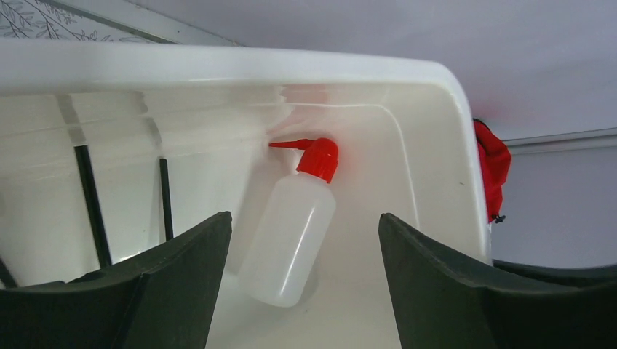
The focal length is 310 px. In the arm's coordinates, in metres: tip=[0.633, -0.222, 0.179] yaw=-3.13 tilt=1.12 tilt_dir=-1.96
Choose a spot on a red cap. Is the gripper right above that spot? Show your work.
Red cap: at (318, 163)
Spot straight below the gripper: (192, 213)
Gap right in the image ≈ 0.099 m
Gap up in the image ≈ 0.047 m
Image right, in the arm's axes = (cos(yaw), sin(yaw)) = (cos(-3.13), sin(-3.13)) = (-1.000, -0.012)
Image up, in the arm's axes = (-sin(yaw), cos(yaw)) = (0.012, -1.000)
Move = gap right × image right + gap up × image up = 0.099 × (-1.000, -0.012) + 0.047 × (0.012, -1.000) = (-0.098, -0.048) m
Goal = tip + move = (0.633, -0.222) + (-0.098, -0.048) = (0.535, -0.270) m
Length of the move = √((-0.098)² + (-0.048)²) = 0.109 m
Lined up (within 0.02 m)? 0.109 ≥ 0.02, so no
